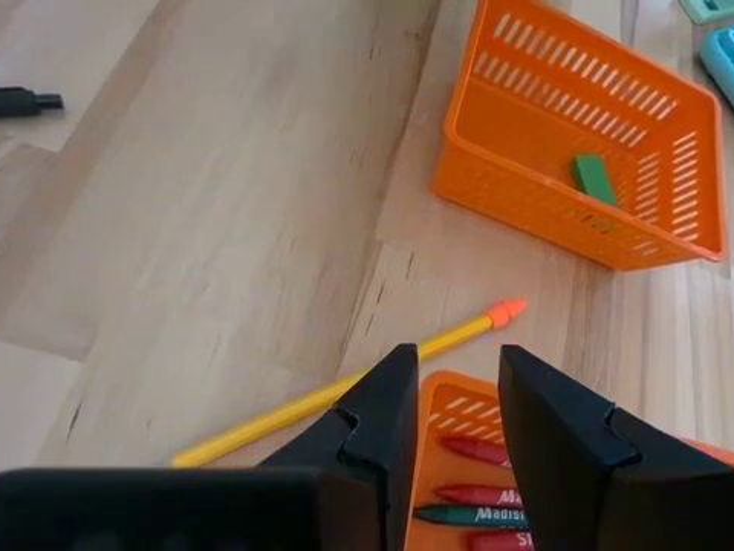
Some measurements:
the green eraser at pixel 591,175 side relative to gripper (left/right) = right
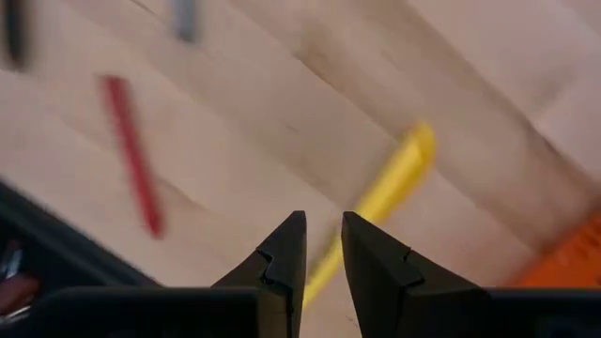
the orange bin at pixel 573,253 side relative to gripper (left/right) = right
